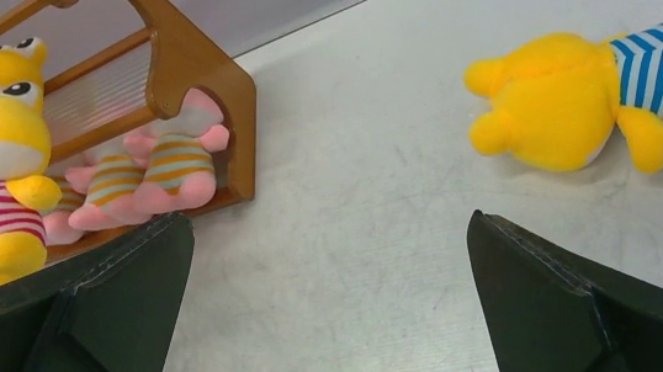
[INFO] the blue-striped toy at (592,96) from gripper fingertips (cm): 30.8
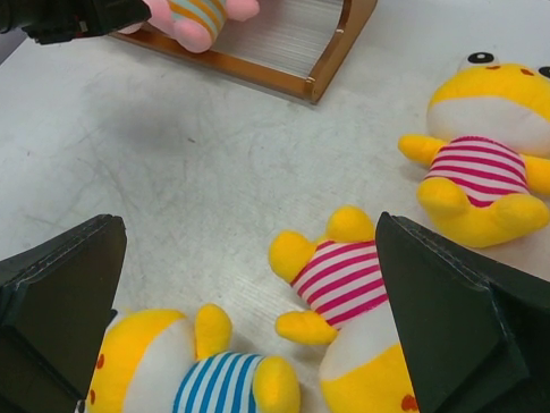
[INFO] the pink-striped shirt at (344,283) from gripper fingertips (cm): 22.9
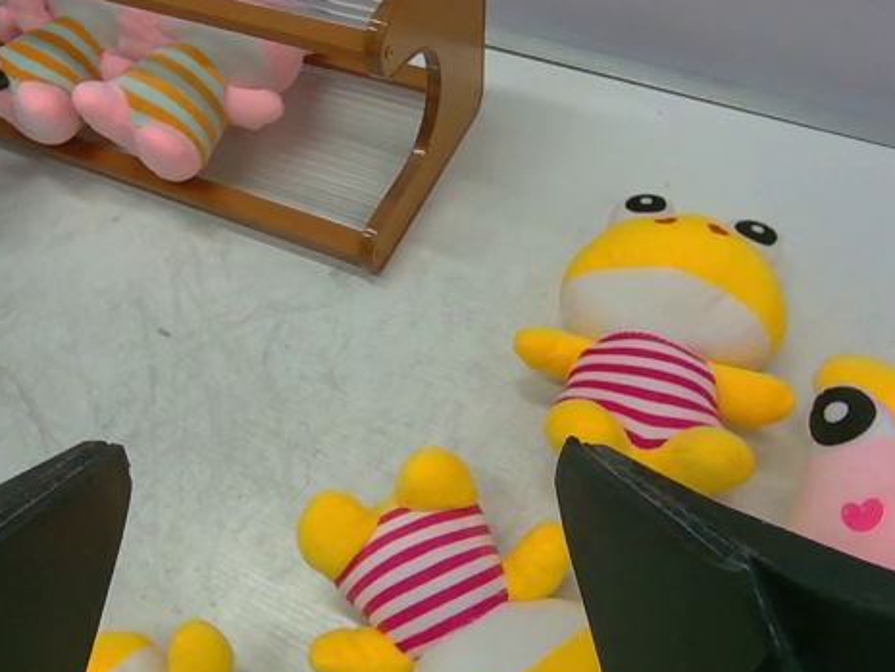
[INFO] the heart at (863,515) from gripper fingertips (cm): 25.1
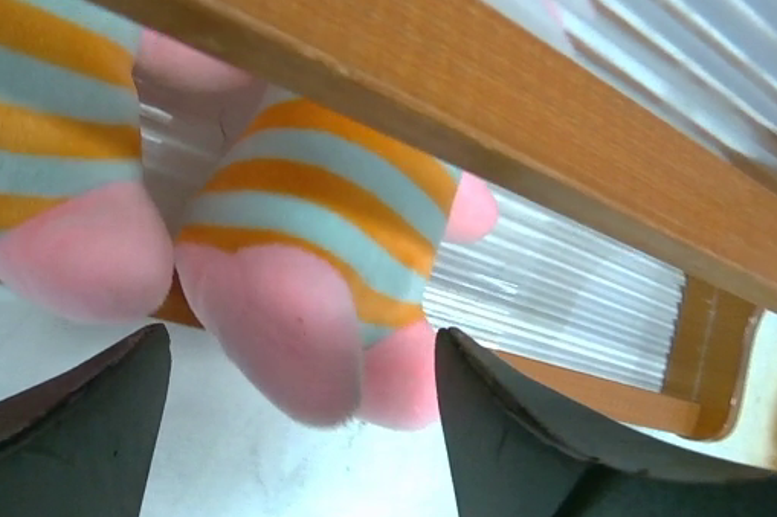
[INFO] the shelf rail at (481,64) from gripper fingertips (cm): 8.9
